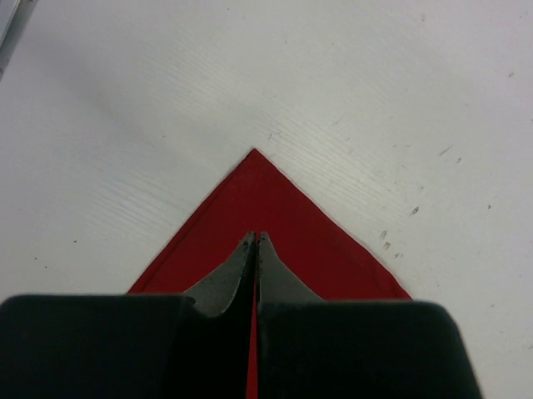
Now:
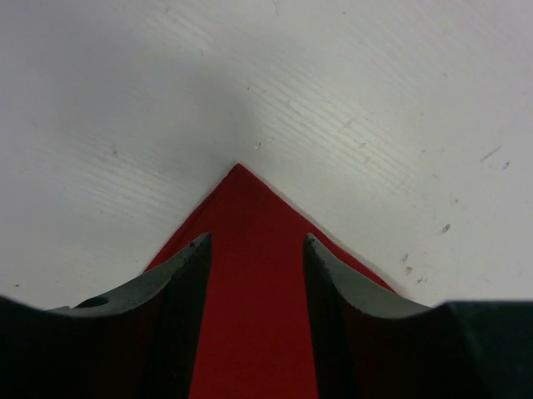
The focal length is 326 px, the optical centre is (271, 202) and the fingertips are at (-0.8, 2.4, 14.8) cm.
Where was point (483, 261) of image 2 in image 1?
[448, 241]
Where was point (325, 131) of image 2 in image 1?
[319, 128]
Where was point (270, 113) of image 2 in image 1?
[278, 112]
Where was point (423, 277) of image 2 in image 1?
[399, 252]
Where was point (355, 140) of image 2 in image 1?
[342, 135]
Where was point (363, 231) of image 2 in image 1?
[350, 209]
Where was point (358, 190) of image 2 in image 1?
[345, 175]
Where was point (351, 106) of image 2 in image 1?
[339, 110]
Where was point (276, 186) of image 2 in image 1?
[283, 168]
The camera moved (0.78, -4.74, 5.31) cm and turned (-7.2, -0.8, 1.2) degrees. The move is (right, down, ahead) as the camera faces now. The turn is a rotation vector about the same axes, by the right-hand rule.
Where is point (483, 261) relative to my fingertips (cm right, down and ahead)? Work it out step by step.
Same point in image 1: (448, 241)
Lens distortion: small
With the camera's turn undone = (448, 241) rotated by (7.2, 0.8, -1.2) degrees = (453, 196)
Disparity in y = 196 - 261 = -65 px
Pixels from centre = 196 - 202 = -6 px
Depth = (focal length × move down - pixels from centre × move ahead) / disparity = (326 × (-4.74) - (-6) × 5.31) / (-65) = (-1545.24 - (-31.86)) / (-65) = -1513.38 / (-65) = 23.3 cm
Right of the camera ≈ 15.3 cm
Down from the camera ≈ 4.3 cm
Offset = (right, down, depth) - fingertips = (15.3, 4.3, 23.3) - (-0.8, 2.4, 14.8) = (16.1, 1.9, 8.5) cm
Is that point where the fingertips would close? no
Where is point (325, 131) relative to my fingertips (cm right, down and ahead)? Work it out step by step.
Same point in image 1: (319, 128)
Lens distortion: small
With the camera's turn undone = (319, 128) rotated by (7.2, 0.8, -1.2) degrees = (324, 82)
Disparity in y = 82 - 131 = -49 px
Pixels from centre = 82 - 202 = -120 px
Depth = (focal length × move down - pixels from centre × move ahead) / disparity = (326 × (-4.74) - (-120) × 5.31) / (-49) = (-1545.24 - (-637.2)) / (-49) = -908.04 / (-49) = 18.5 cm
Right of the camera = (x - centre x) × depth / focal length = (325 - 271) × 18.5 / 326 = 3.1 cm
Down from the camera = (y - centre y) × depth / focal length = (131 - 202) × 18.5 / 326 = -4.0 cm
Offset = (right, down, depth) - fingertips = (3.1, -4.0, 18.5) - (-0.8, 2.4, 14.8) = (3.9, -6.4, 3.7) cm
Is that point where the fingertips would close? no
